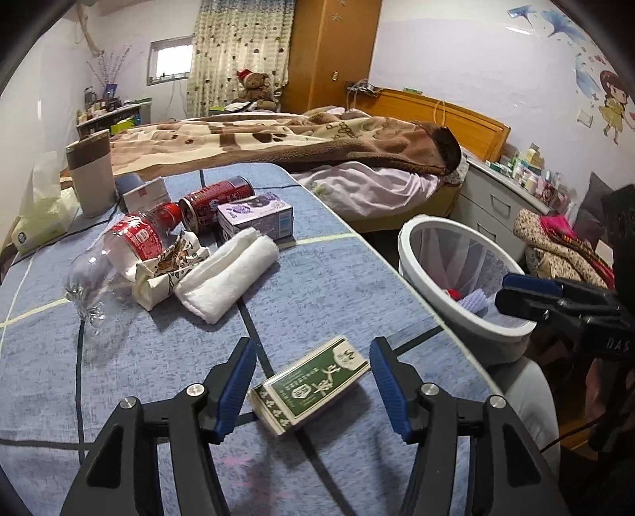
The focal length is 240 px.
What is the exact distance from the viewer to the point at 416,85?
1.25 metres

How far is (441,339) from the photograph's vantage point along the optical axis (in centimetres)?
19.7

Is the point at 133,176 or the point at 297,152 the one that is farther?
the point at 297,152

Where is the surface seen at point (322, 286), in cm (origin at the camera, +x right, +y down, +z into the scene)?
(0.7, 0.7, 22.7)

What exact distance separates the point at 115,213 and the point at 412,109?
175.8cm

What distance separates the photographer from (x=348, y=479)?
109mm

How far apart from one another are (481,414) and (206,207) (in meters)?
0.28

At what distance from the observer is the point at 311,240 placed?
0.903ft

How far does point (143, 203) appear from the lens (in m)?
0.21

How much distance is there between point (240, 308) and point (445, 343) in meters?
0.18

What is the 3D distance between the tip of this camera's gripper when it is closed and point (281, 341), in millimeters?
56

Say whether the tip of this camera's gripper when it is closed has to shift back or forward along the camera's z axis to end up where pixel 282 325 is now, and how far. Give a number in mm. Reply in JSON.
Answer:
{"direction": "forward", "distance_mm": 60}

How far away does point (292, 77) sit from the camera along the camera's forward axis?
1.81 metres

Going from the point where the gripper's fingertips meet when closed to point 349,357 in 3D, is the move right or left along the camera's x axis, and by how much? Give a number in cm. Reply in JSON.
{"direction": "right", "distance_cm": 2.1}

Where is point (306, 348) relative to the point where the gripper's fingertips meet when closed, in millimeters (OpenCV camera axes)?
(-6, 18, 48)

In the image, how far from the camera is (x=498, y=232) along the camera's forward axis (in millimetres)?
739

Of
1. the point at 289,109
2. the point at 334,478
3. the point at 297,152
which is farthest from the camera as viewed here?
the point at 289,109

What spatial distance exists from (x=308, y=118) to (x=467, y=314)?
1.18m

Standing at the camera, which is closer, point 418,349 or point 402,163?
point 418,349

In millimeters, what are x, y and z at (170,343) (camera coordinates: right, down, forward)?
(-111, 50, 160)

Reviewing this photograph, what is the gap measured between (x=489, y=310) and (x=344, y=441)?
1.209ft

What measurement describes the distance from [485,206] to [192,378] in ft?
3.42

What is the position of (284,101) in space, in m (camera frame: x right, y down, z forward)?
(-0.325, -1.875, 2.083)

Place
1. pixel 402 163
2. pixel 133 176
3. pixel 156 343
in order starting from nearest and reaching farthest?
pixel 156 343 < pixel 133 176 < pixel 402 163

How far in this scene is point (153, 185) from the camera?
216mm

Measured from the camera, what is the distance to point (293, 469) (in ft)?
0.37

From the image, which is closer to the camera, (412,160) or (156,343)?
(156,343)
